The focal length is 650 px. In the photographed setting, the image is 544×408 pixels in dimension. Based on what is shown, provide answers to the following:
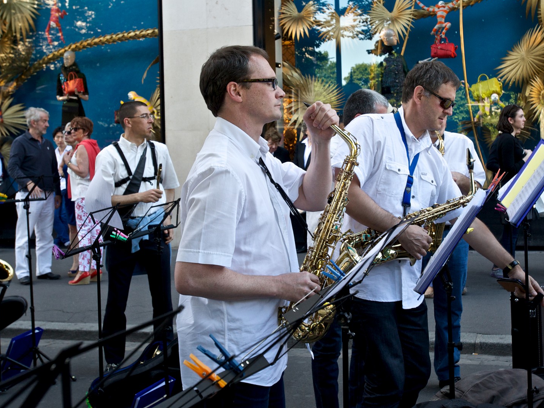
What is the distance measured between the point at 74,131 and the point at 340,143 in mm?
5777

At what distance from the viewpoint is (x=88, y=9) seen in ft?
34.7

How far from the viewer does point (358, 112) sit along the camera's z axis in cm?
472

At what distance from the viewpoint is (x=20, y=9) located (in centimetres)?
1077

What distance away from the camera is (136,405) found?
4.04m

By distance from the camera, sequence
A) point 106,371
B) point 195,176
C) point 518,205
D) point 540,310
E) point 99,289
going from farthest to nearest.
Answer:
point 106,371
point 99,289
point 540,310
point 518,205
point 195,176

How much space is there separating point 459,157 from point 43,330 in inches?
156

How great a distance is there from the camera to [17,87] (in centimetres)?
1090

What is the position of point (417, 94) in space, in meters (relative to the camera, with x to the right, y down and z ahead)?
(0.75, -0.56, 3.33)

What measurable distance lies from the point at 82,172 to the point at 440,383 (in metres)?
4.70

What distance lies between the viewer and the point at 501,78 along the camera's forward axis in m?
9.15

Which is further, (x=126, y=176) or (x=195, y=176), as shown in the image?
(x=126, y=176)

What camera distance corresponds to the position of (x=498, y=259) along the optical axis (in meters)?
3.41

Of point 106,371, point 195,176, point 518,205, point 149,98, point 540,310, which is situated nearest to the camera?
point 195,176

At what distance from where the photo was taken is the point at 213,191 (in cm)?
222

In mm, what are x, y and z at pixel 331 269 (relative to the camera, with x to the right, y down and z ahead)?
(242, 267, 2649)

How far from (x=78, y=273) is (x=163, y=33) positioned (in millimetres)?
3713

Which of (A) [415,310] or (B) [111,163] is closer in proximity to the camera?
(A) [415,310]

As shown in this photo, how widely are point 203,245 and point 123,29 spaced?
8993mm

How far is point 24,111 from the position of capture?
431 inches

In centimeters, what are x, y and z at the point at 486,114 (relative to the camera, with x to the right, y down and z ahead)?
(308, -129, 925)

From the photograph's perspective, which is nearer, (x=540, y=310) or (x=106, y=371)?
(x=540, y=310)

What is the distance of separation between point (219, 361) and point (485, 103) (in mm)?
8168
